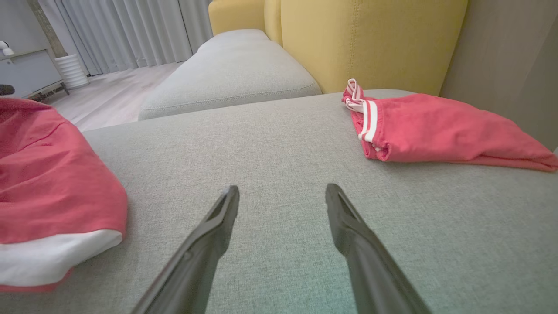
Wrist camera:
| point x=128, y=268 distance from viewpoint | 16.0 cm |
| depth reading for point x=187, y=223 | 18.6 cm |
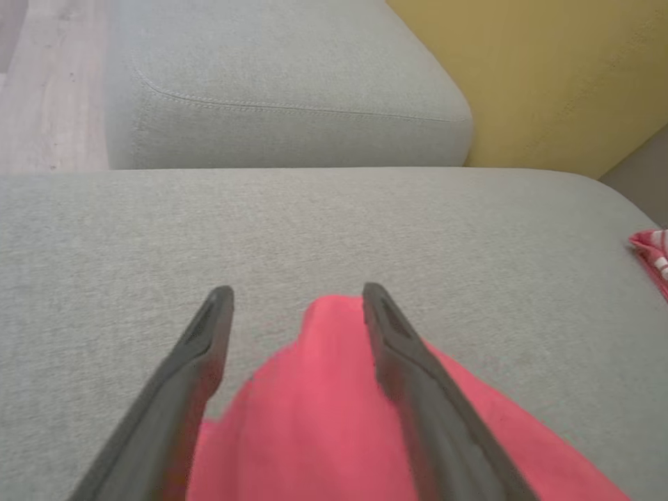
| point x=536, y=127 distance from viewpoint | 59.3 cm |
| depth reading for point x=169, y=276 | 19.3 cm |
